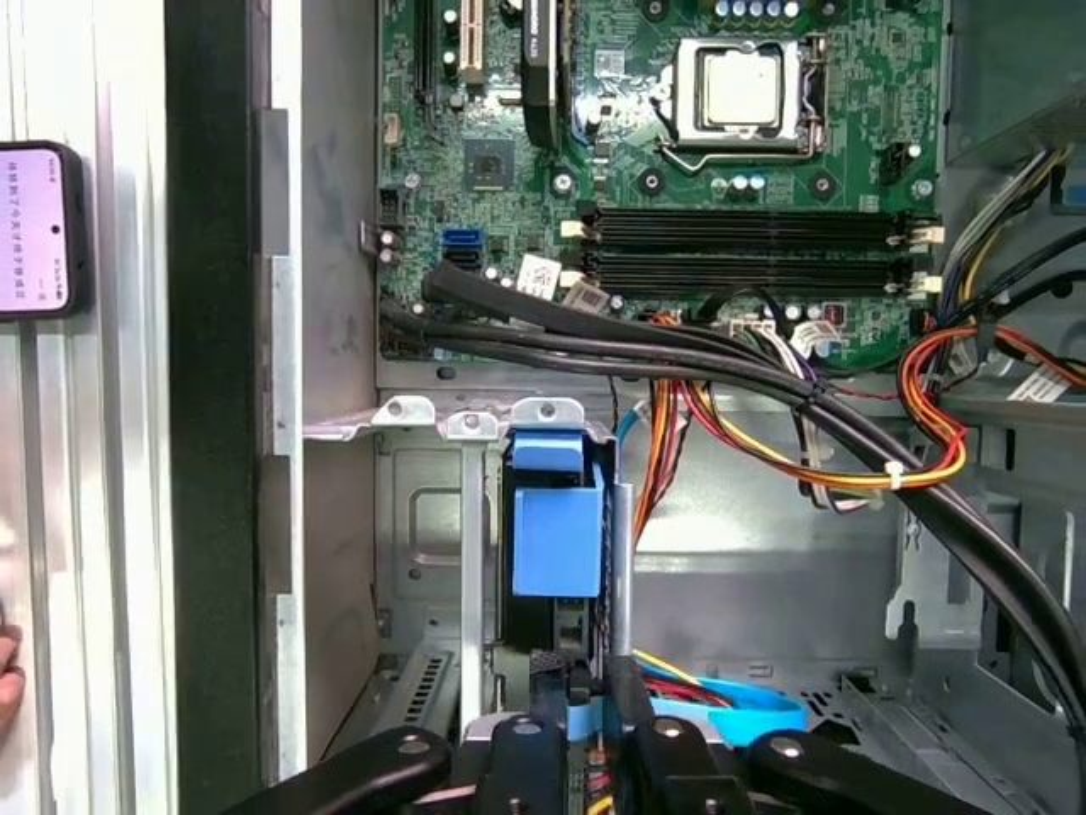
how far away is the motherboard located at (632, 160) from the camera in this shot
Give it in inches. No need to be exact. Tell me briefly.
Measured from the camera, the motherboard located at (632, 160) is 11 in away.
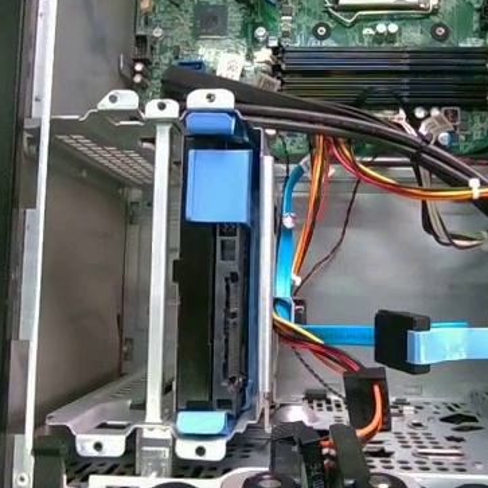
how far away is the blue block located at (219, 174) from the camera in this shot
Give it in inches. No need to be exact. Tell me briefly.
Measured from the camera, the blue block located at (219, 174) is 7 in away.
